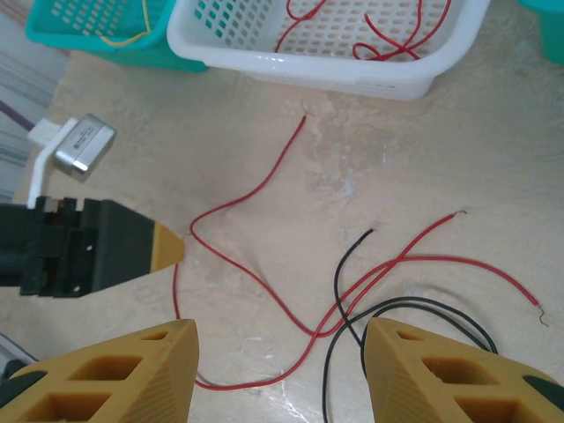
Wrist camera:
Move the end effector until it points at the white basket at (230, 34) — how far in each direction, sideways and vertical? 5.8 cm left, 7.3 cm up
What's the remaining forward stroke to the white basket at (230, 34)? Approx. 34.1 cm
